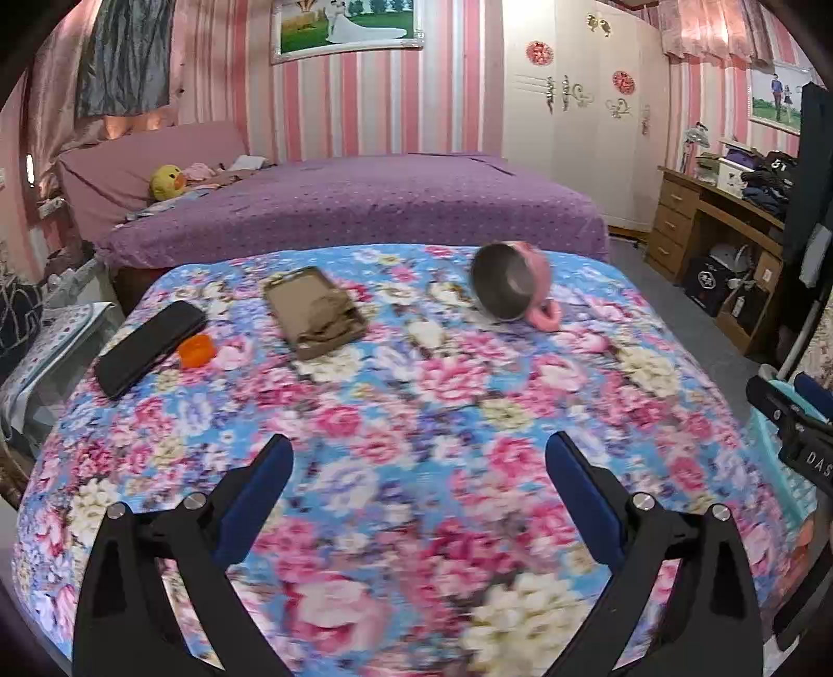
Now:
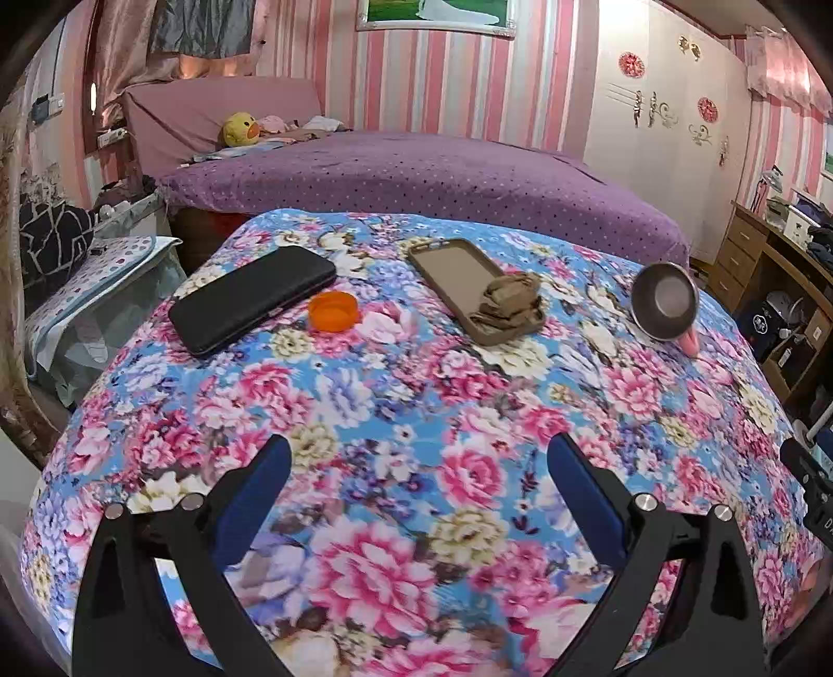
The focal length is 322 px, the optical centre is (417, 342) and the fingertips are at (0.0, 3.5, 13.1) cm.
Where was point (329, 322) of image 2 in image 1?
[193, 360]
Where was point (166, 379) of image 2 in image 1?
[94, 419]
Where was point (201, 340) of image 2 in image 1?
[113, 386]
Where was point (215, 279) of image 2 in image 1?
[125, 337]
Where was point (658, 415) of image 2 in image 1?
[478, 399]
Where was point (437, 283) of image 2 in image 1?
[278, 312]
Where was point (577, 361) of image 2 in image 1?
[390, 359]
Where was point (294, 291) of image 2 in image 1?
[173, 339]
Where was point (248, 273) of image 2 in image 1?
[145, 329]
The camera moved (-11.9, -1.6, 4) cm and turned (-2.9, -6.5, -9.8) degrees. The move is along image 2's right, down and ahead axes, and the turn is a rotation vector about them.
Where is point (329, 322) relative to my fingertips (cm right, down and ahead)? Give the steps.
Same point in image 1: (193, 360)
Lens distortion: too large to triangulate
Depth by eye ~ 23.7 cm
Right of the camera = (x - centre x) * depth / focal length = (329 - 417) * 23.7 / 322 = -6.5 cm
Down from the camera = (y - centre y) * depth / focal length = (322 - 342) * 23.7 / 322 = -1.5 cm
From the fingertips = (right, down, depth) - fingertips = (-6.5, -1.5, 23.7) - (0.0, 3.5, 13.1) = (-6.5, -5.0, 10.6) cm
Would closing now pinch that exact spot? no
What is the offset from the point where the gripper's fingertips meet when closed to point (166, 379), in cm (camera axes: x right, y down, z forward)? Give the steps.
Same point in image 1: (94, 419)
Lens distortion: too large to triangulate
Depth by eye ~ 18.2 cm
Right of the camera ~ -18.4 cm
Down from the camera ~ 2.8 cm
From the fingertips = (right, down, depth) - fingertips = (-18.4, 2.8, 18.2) - (0.0, 3.5, 13.1) = (-18.4, -0.7, 5.1) cm
Would closing now pinch that exact spot? no
